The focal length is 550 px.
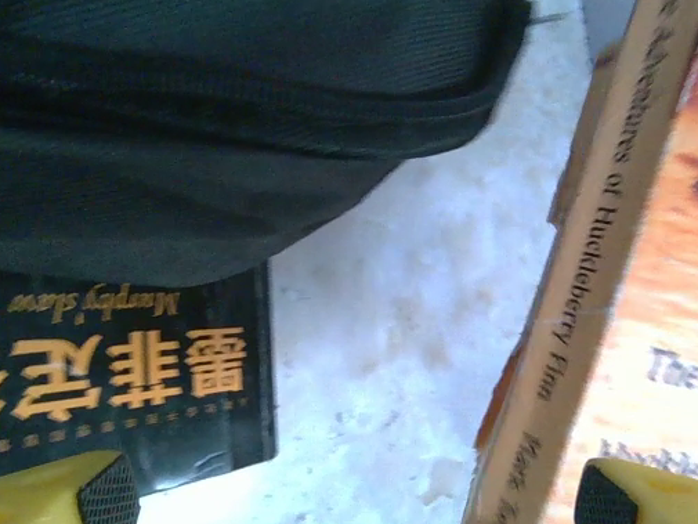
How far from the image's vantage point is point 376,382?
12.04 inches

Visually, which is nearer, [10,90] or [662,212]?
[10,90]

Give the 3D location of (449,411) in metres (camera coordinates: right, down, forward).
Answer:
(0.066, 0.097, 0.351)

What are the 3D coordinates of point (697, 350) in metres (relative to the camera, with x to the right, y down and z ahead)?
(0.081, 0.021, 0.124)

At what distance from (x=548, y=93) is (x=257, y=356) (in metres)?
0.389

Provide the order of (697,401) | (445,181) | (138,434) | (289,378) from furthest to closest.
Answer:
(445,181) > (289,378) > (138,434) > (697,401)

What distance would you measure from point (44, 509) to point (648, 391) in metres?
0.122

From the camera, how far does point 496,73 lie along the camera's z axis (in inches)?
5.20

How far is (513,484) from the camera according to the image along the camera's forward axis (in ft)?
0.429

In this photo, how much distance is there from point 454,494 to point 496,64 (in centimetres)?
29.3

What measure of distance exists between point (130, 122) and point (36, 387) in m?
0.121

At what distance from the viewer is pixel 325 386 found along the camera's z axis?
27.9 centimetres

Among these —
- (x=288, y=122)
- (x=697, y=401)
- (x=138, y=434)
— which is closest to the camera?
(x=288, y=122)

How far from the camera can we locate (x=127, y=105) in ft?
0.297

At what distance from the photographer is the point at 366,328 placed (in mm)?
304

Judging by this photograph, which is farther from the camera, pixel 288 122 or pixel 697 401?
pixel 697 401

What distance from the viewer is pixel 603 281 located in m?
0.122

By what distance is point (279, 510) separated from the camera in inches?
9.90

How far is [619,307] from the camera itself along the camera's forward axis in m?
0.119

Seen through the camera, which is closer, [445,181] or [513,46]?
[513,46]

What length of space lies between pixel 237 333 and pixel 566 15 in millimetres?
483

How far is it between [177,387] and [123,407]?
0.022 metres

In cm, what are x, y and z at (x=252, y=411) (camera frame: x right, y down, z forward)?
(-4.1, 6.4, 23.1)
